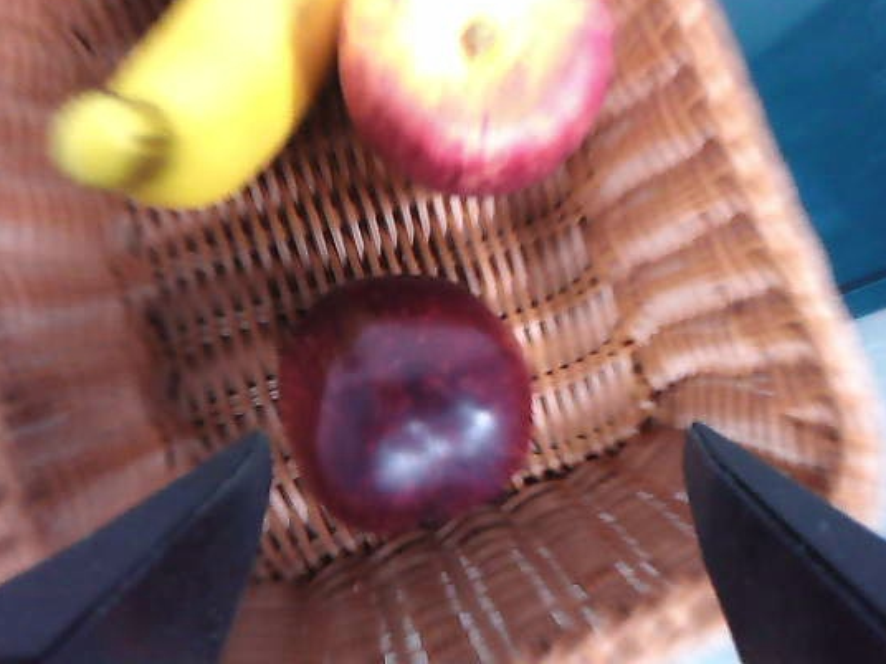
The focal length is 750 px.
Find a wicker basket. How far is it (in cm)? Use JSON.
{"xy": [731, 251], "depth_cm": 19.9}
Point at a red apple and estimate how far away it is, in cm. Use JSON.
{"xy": [478, 43], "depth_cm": 17.5}
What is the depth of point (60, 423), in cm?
16.8
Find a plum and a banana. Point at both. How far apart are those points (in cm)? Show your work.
Plum: pixel (405, 402), depth: about 16.2 cm
Banana: pixel (228, 37), depth: about 17.7 cm
Offset in the image plane: about 9.4 cm
Depth offset = 17.7 - 16.2 = 1.5 cm
Distance = sqrt(offset in the image plane^2 + depth offset^2) = sqrt(9.4^2 + 1.5^2) = 9.5 cm
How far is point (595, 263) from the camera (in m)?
0.238
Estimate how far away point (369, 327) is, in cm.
16.5
